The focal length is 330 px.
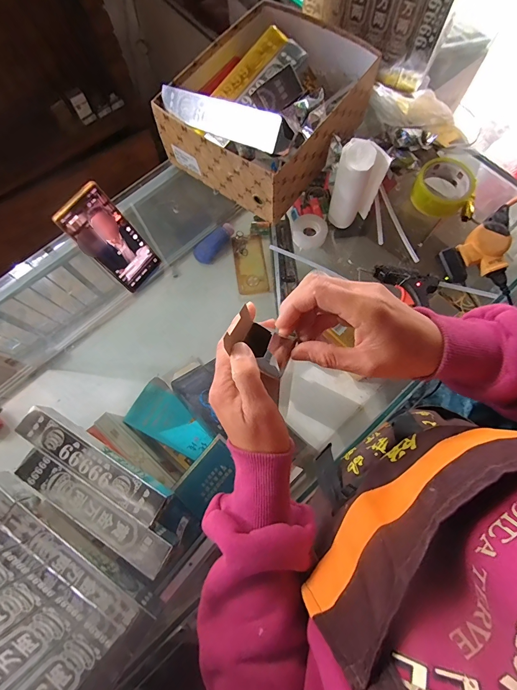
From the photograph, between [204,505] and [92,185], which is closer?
[92,185]

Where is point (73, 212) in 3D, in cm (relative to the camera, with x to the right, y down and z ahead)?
(-23.7, -17.0, 42.0)

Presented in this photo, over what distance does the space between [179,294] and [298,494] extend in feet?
1.682

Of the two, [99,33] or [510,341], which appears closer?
[510,341]

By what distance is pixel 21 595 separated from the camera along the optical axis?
13.49 inches

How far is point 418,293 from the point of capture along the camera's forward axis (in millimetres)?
498

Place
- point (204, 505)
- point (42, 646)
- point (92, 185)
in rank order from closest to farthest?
point (42, 646)
point (92, 185)
point (204, 505)

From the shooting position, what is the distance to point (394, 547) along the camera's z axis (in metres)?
0.202

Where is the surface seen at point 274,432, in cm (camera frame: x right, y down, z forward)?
(1.2, 6.9, 25.9)

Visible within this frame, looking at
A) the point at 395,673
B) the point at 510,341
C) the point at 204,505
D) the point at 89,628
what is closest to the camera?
the point at 395,673

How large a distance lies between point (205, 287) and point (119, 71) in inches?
35.47

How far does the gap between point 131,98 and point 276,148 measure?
1.086 m

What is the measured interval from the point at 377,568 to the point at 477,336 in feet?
0.626

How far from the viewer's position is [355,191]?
0.481 m

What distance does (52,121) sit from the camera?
1.120m

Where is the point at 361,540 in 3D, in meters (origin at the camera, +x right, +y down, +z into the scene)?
(0.073, 0.138, 0.231)

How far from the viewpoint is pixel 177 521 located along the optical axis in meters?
0.551

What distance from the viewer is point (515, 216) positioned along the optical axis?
49.69 inches

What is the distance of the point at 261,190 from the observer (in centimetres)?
49.9

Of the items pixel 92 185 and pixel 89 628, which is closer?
pixel 89 628

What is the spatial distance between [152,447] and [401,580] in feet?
1.887

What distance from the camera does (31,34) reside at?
101.3 cm

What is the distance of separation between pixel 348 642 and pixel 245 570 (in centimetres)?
8.0
